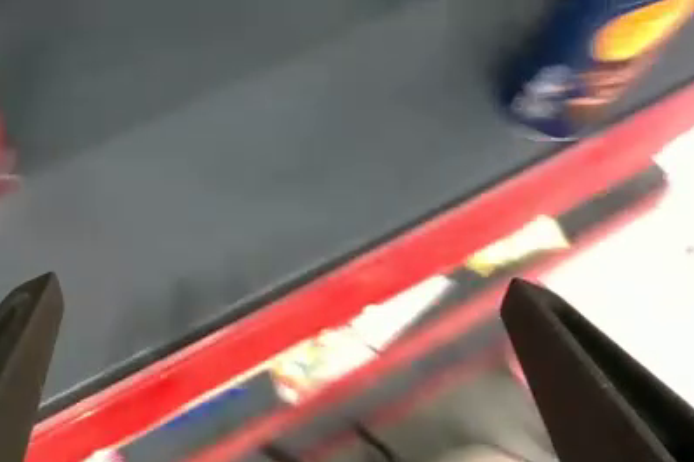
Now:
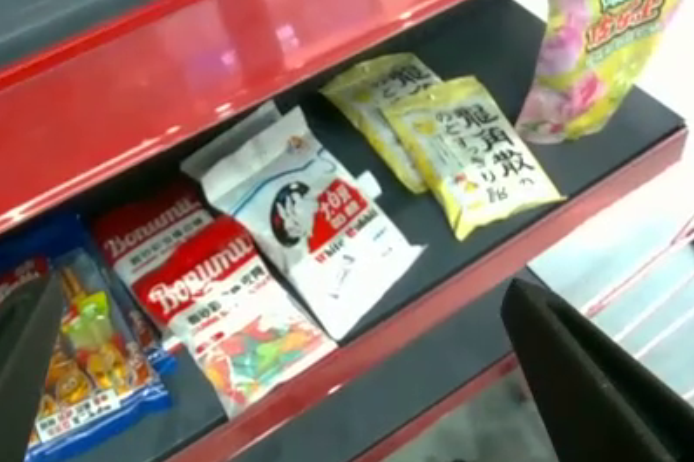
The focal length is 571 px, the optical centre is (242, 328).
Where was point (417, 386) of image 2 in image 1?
[423, 366]
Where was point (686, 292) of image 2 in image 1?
[665, 296]
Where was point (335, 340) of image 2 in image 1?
[372, 353]
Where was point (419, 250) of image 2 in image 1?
[445, 284]
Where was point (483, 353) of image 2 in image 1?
[482, 342]
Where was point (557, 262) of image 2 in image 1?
hidden
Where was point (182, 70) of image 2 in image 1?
[349, 303]
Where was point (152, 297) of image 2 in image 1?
hidden
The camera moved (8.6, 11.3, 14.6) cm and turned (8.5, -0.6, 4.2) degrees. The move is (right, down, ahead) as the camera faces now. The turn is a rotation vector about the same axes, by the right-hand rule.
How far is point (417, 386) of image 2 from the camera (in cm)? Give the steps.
Match in image 1: (423, 366)
Lens distortion: small
Corrected for the turn = (423, 366) rotated by (-8.5, 0.6, -4.2) degrees = (439, 439)
Shift in y = 439 - 386 = 53 px
Pixels from centre = 439 - 328 = 111 px
Depth = (focal length × move down - pixels from centre × move ahead) / shift = (571 × 11.3 - 111 × 14.6) / 53 = (6452.3 - 1620.6) / 53 = 4831.7 / 53 = 91.2 cm
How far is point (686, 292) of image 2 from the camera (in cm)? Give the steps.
Match in image 1: (665, 296)
Lens distortion: small
Corrected for the turn = (665, 296) rotated by (-8.5, 0.6, -4.2) degrees = (673, 349)
Shift in y = 349 - 292 = 57 px
Pixels from centre = 349 - 328 = 21 px
Depth = (focal length × move down - pixels from centre × move ahead) / shift = (571 × 11.3 - 21 × 14.6) / 57 = (6452.3 - 306.6) / 57 = 6145.7 / 57 = 107.8 cm
